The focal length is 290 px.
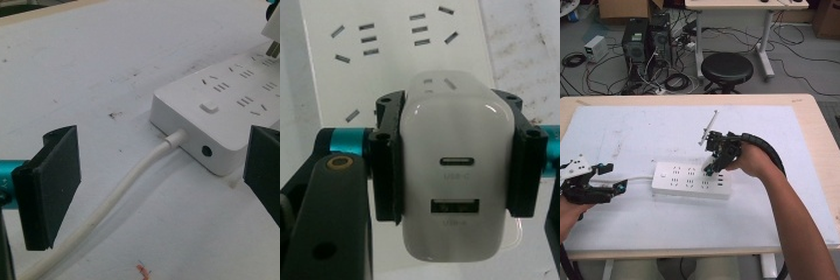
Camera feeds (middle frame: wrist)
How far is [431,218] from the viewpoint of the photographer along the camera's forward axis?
92mm

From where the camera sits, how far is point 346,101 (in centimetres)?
14.1

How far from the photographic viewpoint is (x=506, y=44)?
168 millimetres

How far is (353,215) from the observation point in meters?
0.058

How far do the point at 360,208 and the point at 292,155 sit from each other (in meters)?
0.127

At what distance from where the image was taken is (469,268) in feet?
0.554

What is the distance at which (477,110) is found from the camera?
0.265 ft

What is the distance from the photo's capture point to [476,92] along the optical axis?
0.278 ft

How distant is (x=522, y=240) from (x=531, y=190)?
0.096 meters

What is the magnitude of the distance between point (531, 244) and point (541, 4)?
139 mm

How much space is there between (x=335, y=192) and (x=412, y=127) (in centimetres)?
2.8

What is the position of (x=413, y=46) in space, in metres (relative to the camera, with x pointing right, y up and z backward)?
(-0.003, 0.045, -0.140)

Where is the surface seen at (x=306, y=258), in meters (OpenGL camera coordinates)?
(-0.019, -0.020, -0.049)

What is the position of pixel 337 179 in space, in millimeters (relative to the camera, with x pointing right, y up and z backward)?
(-19, -9, -69)

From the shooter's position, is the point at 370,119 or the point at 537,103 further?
the point at 537,103

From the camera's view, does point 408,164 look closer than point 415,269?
Yes

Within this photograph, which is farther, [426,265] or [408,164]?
[426,265]

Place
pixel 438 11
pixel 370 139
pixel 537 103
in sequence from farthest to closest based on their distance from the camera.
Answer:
pixel 537 103 > pixel 438 11 > pixel 370 139

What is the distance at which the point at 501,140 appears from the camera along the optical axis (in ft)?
0.273

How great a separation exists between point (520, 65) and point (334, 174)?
135 millimetres

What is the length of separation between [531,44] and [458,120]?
11.3cm

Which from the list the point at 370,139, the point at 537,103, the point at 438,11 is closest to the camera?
the point at 370,139

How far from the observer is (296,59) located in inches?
6.74
